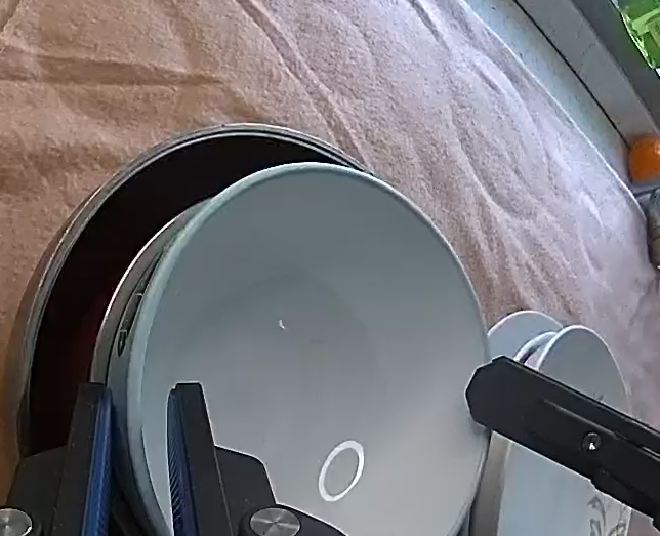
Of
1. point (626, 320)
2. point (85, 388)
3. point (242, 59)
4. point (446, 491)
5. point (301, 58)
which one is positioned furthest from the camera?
point (626, 320)

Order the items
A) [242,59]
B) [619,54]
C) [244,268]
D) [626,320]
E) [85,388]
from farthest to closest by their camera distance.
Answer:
1. [619,54]
2. [626,320]
3. [242,59]
4. [244,268]
5. [85,388]

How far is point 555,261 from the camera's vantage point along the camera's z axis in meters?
0.419

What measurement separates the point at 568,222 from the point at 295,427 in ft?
1.144

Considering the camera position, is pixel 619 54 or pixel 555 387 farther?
pixel 619 54

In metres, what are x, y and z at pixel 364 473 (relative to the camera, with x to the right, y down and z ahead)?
(0.012, 0.058, 0.175)

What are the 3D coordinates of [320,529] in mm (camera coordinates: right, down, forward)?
(0, 35, 82)

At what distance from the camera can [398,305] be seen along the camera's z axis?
0.182m

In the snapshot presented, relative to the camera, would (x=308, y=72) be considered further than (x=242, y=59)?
Yes

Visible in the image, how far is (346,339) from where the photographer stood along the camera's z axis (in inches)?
7.02

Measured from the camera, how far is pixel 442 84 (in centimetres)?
37.2

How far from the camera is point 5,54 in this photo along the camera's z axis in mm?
186

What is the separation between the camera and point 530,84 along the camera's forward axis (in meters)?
0.467

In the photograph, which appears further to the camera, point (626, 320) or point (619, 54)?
point (619, 54)

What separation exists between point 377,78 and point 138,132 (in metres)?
0.151

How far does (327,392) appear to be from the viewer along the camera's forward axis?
0.174 meters

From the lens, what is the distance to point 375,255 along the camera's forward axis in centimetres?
17.5

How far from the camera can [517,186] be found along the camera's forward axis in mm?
406

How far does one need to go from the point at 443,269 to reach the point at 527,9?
20.68 inches

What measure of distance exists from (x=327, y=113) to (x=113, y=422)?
20.8cm

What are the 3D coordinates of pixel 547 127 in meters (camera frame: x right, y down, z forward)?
(0.177, -0.105, 0.472)

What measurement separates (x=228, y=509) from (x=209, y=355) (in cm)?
7.0

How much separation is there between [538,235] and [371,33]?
0.575ft
